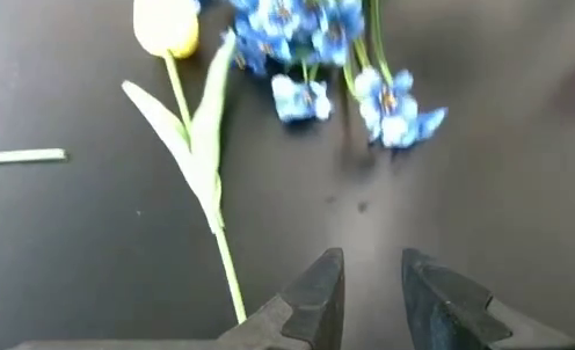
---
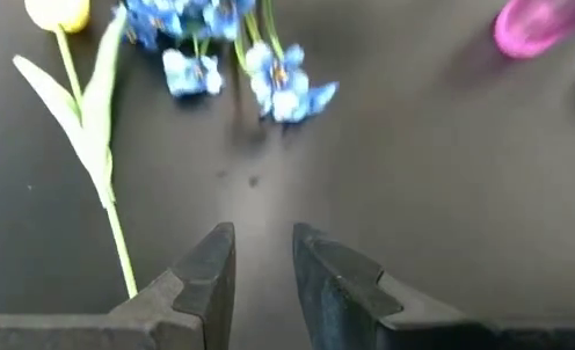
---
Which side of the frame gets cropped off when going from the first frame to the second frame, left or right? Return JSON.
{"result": "left"}

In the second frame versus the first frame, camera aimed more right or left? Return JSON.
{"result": "right"}

